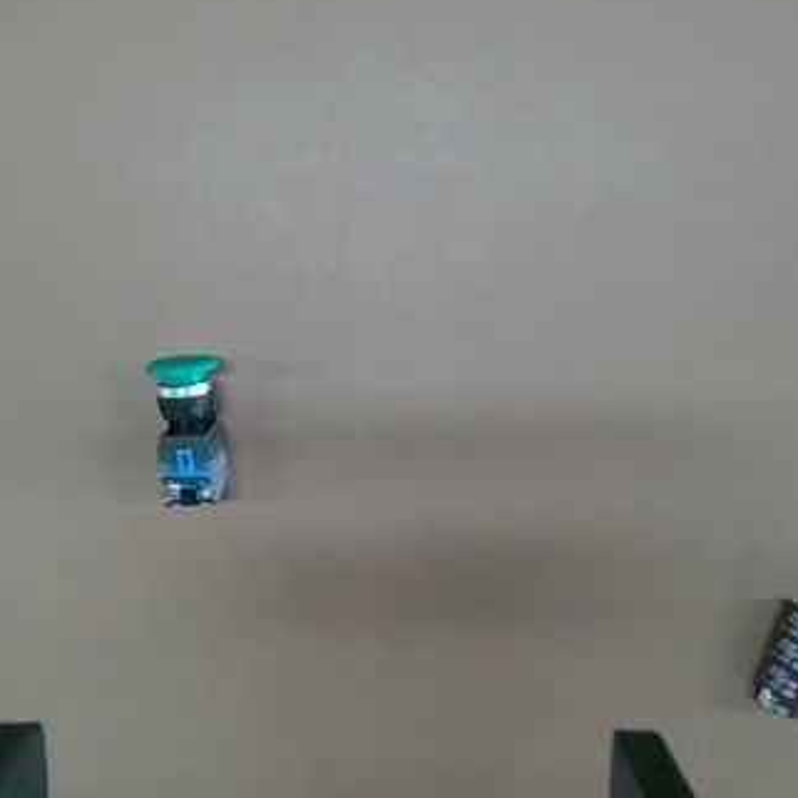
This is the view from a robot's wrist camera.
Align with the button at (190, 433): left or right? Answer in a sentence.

With respect to the fingers, the button at (190, 433) is located on the left.

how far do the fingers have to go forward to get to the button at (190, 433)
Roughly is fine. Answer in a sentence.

The approach depth from the fingertips to the button at (190, 433) is about 14 inches.

